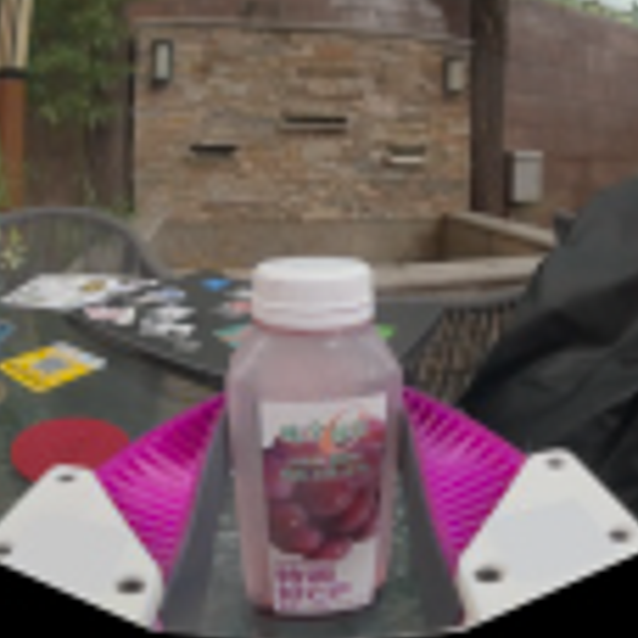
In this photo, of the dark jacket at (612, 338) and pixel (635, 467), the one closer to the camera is pixel (635, 467).
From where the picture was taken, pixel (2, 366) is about 415mm away.
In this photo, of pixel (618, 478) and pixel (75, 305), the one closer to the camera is pixel (618, 478).
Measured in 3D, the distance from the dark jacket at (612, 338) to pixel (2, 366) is 604mm.
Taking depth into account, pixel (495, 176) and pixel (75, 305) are 3700mm apart.
